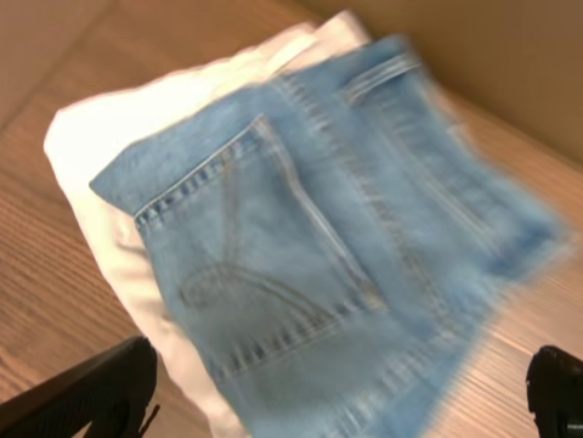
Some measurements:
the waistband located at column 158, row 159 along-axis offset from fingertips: 16.9 cm
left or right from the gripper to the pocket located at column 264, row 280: Left
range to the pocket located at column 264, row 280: 24.5 cm
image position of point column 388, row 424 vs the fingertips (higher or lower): Lower
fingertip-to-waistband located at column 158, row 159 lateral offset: Left 11.8 cm
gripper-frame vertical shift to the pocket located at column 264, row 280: Down 6.9 cm
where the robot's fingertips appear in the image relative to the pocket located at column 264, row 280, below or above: Below
